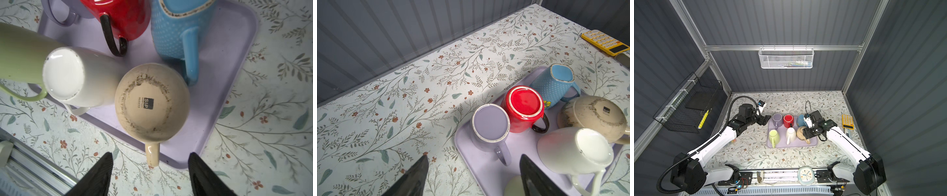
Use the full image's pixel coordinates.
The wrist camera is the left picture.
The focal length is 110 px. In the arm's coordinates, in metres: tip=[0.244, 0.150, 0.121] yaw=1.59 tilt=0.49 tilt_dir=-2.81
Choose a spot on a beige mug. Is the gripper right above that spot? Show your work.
Beige mug: at (150, 101)
Going straight down, the gripper lands at: (154, 143)
Error right in the picture ≈ -0.002 m
Error up in the picture ≈ 0.044 m
Picture right, in the arm's axes = (cos(yaw), sin(yaw)) = (cos(1.59), sin(1.59)) = (-0.019, 1.000)
Picture up, in the arm's axes = (-sin(yaw), cos(yaw)) = (-1.000, -0.019)
Move = error right * picture right + error up * picture up = -0.002 * (-0.019, 1.000) + 0.044 * (-1.000, -0.019) = (-0.044, -0.003) m
Goal = tip + move = (0.244, 0.150) + (-0.044, -0.003) = (0.200, 0.147) m
Length of the move = sqrt((-0.044)^2 + (-0.003)^2) = 0.044 m
Lined up (within 0.02 m)? 0.044 >= 0.02, so no
